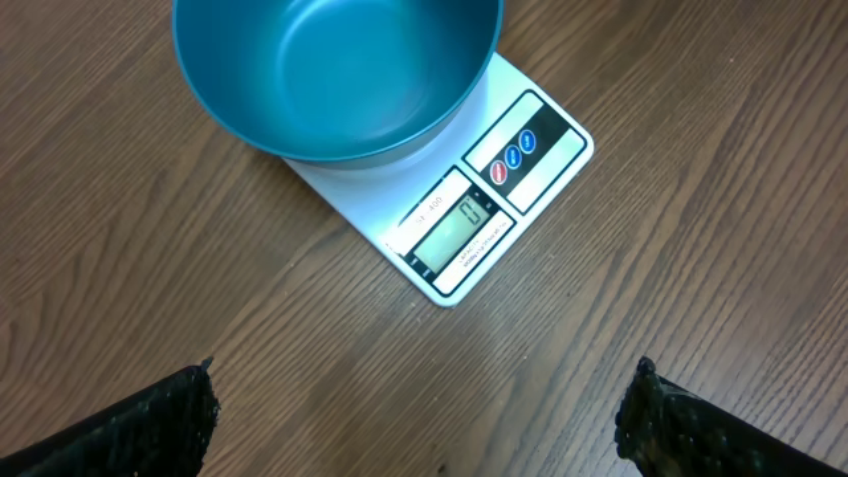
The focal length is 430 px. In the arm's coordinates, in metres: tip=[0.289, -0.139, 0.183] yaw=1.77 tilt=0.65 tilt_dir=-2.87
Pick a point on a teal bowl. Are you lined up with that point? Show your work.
Teal bowl: at (337, 66)
Going straight down, the gripper lands at: (440, 346)
Gap right in the image ≈ -0.067 m
Gap up in the image ≈ 0.181 m
Image right, in the arm's axes = (cos(yaw), sin(yaw)) = (cos(1.77), sin(1.77)) = (-0.198, 0.980)
Image up, in the arm's axes = (-sin(yaw), cos(yaw)) = (-0.980, -0.198)
Move = gap right × image right + gap up × image up = -0.067 × (-0.198, 0.980) + 0.181 × (-0.980, -0.198) = (-0.164, -0.101) m
Target = tip + move = (0.289, -0.139) + (-0.164, -0.101) = (0.125, -0.240) m
Length of the move = √((-0.164)² + (-0.101)²) = 0.193 m
Lined up (within 0.02 m)? 0.193 ≥ 0.02, so no
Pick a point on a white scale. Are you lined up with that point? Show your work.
White scale: at (480, 211)
Going straight down, the gripper lands at: (440, 346)
Gap right in the image ≈ 0.027 m
Gap up in the image ≈ 0.086 m
Image right, in the arm's axes = (cos(yaw), sin(yaw)) = (cos(1.77), sin(1.77)) = (-0.198, 0.980)
Image up, in the arm's axes = (-sin(yaw), cos(yaw)) = (-0.980, -0.198)
Move = gap right × image right + gap up × image up = 0.027 × (-0.198, 0.980) + 0.086 × (-0.980, -0.198) = (-0.090, 0.009) m
Target = tip + move = (0.289, -0.139) + (-0.090, 0.009) = (0.199, -0.130) m
Length of the move = √((-0.090)² + 0.009²) = 0.090 m
Lined up (within 0.02 m)? 0.090 ≥ 0.02, so no
